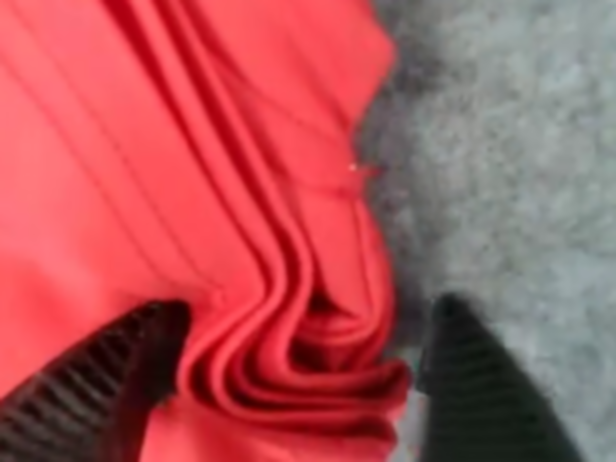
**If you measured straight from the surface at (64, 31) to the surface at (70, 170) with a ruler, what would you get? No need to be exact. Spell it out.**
two centimetres

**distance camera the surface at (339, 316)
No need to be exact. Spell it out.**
eleven centimetres

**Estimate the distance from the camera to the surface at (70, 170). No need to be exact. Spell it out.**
eleven centimetres

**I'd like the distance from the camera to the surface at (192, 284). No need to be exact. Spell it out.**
twelve centimetres

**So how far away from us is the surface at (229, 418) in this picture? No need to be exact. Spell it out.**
twelve centimetres

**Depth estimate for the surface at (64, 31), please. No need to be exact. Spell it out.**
ten centimetres

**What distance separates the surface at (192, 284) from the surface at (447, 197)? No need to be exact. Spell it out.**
four centimetres

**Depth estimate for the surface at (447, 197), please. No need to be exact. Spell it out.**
eleven centimetres

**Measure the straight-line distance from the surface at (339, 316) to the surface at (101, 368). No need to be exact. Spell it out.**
four centimetres

